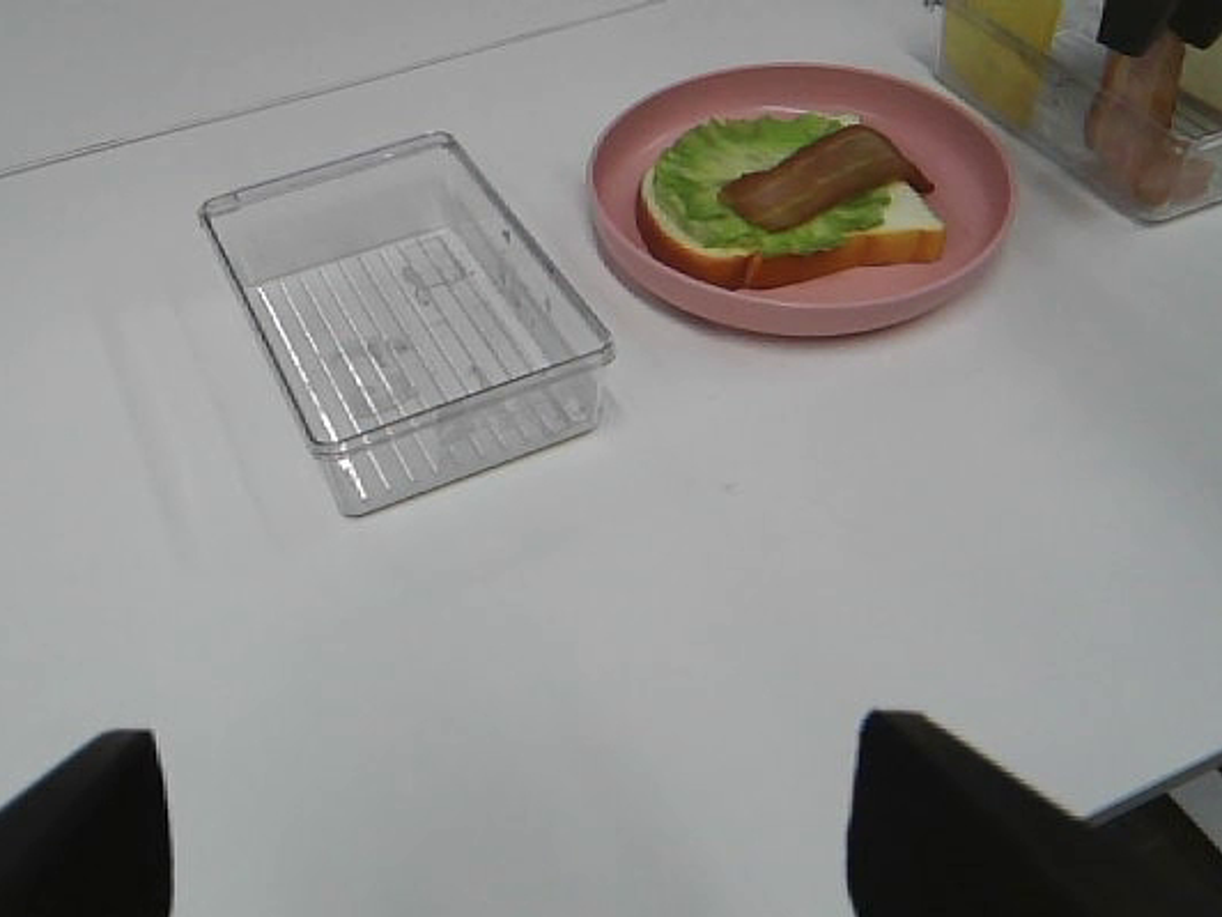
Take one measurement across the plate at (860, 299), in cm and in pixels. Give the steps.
Real size ≈ 20.3 cm
Edge pixels: (593, 198), (1014, 198)
Apparent size = 1014 − 593 = 421 px
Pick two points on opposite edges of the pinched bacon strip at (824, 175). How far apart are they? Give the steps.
Real size ≈ 9.2 cm
Edge pixels: (723, 202), (901, 155)
Apparent size = √((901 − 723)² + (202 − 155)²) = 184 px
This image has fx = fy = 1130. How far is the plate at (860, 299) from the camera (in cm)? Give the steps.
Depth = focal length × real size ÷ apparent size = 1130 × 20.3 ÷ 421 = 54.5 cm
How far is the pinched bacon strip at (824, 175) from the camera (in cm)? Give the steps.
Depth = focal length × real size ÷ apparent size = 1130 × 9.2 ÷ 184 = 56.5 cm
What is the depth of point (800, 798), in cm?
38.2
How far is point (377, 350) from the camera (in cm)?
54.5
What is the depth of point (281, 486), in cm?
48.9
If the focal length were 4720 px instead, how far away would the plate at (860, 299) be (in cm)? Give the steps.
Depth = focal length × real size ÷ apparent size = 4720 × 20.3 ÷ 421 = 227.6 cm
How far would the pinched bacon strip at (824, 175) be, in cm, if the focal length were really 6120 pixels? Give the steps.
Depth = focal length × real size ÷ apparent size = 6120 × 9.2 ÷ 184 = 306.0 cm
